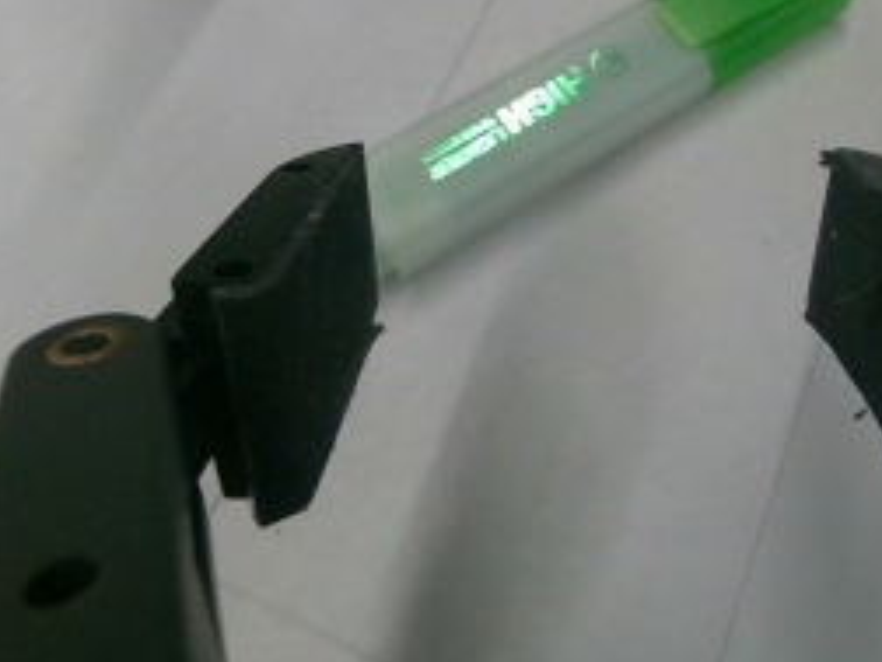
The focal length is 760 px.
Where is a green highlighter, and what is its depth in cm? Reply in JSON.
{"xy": [610, 99], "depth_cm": 15.0}
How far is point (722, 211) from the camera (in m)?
0.16
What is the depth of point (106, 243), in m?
0.16
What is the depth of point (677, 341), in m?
0.15
